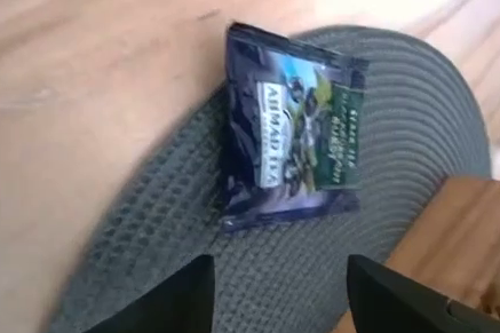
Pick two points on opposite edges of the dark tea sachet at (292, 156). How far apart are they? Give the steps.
True size ≈ 6.2 cm
Edge pixels: (290, 220), (297, 43)
Size in pixels = √((297 - 290)² + (220 - 43)²) = 177 px
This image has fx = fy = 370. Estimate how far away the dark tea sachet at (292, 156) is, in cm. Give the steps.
Depth = focal length × true size / size in pixels = 370 × 6.2 / 177 = 13.0 cm
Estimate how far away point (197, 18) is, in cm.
10.6
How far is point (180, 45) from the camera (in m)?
0.105
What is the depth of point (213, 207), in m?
0.121
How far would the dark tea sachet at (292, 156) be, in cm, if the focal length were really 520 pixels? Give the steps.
Depth = focal length × true size / size in pixels = 520 × 6.2 / 177 = 18.2 cm
